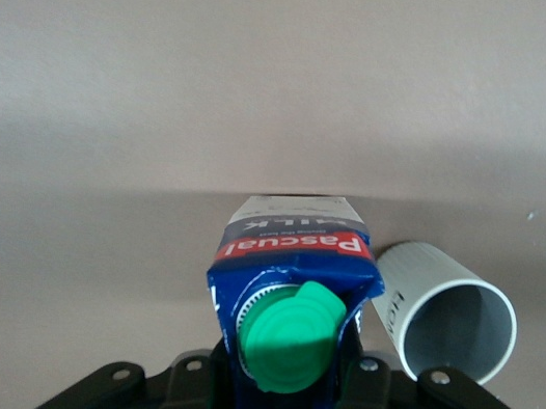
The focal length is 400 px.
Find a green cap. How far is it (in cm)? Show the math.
Pixel: (285, 336)
Edges: (251, 376), (334, 294)
Size in pixels = √((334 - 251)² + (376 - 294)²) = 117 px
Real size ≈ 3.5 cm
Distance from the camera = focal length · real size / size in pixels = 400 · 3.5 / 117 = 12.0 cm
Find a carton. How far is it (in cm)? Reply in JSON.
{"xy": [292, 254], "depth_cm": 13.2}
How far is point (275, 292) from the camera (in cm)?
12.4
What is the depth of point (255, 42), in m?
0.30
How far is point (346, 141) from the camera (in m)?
0.32
